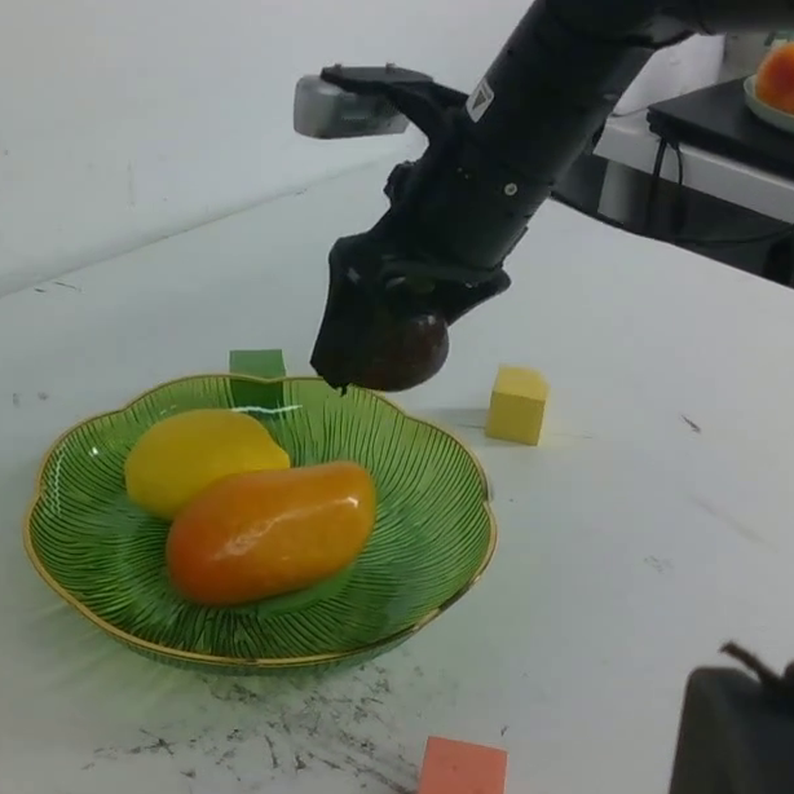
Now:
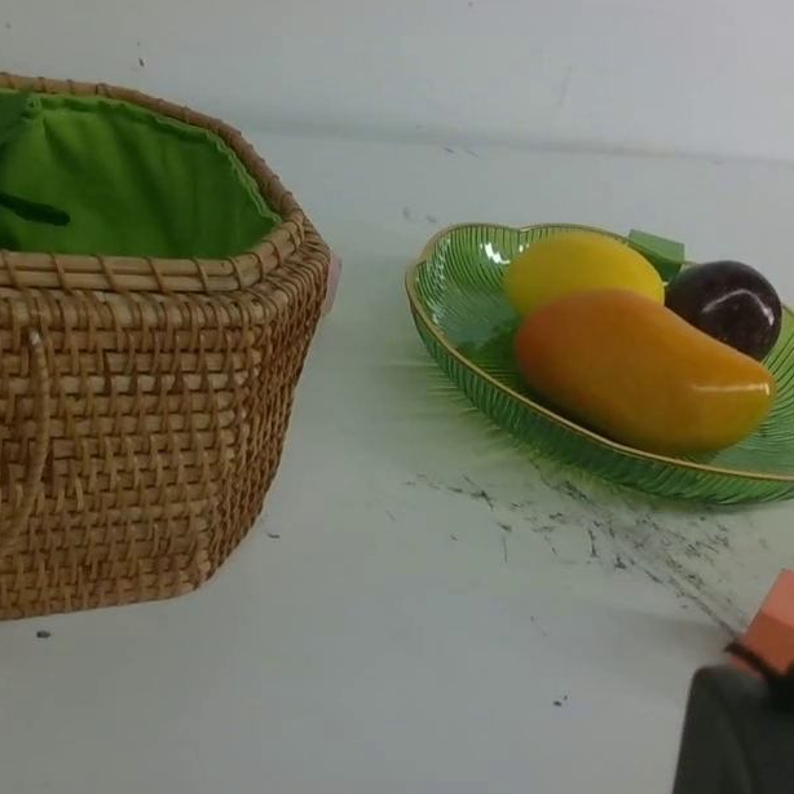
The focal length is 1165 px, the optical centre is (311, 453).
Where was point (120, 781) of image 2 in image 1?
out of view
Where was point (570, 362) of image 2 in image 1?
[203, 564]
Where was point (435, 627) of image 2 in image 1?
out of view
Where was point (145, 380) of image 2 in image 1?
out of view
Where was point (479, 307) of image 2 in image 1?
[110, 506]
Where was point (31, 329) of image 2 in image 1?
out of view
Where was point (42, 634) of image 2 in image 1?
out of view
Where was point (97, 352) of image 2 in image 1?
out of view
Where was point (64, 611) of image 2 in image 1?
out of view
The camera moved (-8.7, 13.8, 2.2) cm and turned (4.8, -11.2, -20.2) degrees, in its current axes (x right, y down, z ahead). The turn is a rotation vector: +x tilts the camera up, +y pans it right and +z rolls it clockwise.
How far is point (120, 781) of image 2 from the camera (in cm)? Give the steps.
Same point in image 1: out of view, so can't triangulate
Estimated depth ≈ 34.1 cm
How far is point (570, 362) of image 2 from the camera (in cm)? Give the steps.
Same point in image 1: (203, 564)
Lens distortion: small
Corrected for the turn = (203, 564) rotated by (-4.8, 11.2, 20.2) degrees = (378, 657)
Shift in y = 657 - 362 = 295 px
Pixels from centre = 657 - 453 = 204 px
Depth = (focal length · move down - pixels from centre · move ahead) / shift = (1165 · 13.8 - 204 · 2.2) / 295 = (16077 - 448.8) / 295 = 15628.2 / 295 = 53.0 cm
